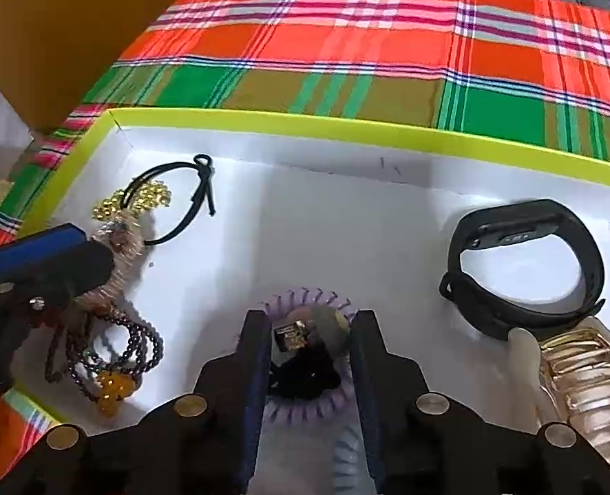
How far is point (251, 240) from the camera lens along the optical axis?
187mm

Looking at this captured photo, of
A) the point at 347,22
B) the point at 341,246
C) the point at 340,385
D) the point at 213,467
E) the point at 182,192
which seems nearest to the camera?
the point at 213,467

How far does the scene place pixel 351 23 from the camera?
0.264 m

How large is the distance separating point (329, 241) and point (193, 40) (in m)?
0.220

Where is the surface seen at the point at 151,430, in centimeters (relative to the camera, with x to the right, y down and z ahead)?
(-3.0, 3.6, 7.4)

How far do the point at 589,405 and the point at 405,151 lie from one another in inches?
4.84

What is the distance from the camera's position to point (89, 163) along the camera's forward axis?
8.39 inches

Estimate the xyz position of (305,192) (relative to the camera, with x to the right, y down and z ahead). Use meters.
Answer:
(0.000, -0.025, 0.193)

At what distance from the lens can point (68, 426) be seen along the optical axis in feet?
0.230

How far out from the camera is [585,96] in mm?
193

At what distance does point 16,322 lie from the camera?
0.356ft

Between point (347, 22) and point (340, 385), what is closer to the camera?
point (340, 385)

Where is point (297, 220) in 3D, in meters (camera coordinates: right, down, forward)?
(-0.004, -0.012, 0.187)

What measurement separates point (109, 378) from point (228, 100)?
17.4 cm

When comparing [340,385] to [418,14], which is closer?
[340,385]

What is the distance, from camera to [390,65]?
23.3cm

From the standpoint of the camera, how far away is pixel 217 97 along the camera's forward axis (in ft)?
0.821

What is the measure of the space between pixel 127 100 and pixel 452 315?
25.5 cm

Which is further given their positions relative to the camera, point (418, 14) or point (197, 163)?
point (418, 14)

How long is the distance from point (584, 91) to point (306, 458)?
0.238 metres

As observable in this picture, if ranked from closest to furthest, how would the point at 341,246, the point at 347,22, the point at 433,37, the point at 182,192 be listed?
the point at 341,246
the point at 182,192
the point at 433,37
the point at 347,22

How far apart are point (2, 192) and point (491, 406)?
3.002ft

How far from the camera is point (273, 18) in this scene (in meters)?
0.288
